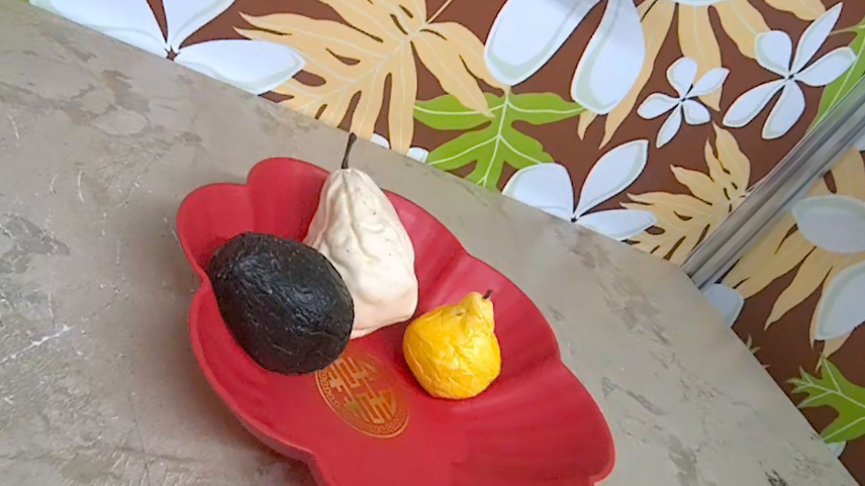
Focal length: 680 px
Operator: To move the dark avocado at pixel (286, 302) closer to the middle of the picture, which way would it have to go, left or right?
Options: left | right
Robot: right
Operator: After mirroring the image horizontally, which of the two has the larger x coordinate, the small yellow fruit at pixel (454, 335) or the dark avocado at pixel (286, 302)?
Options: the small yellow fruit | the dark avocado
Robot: the dark avocado
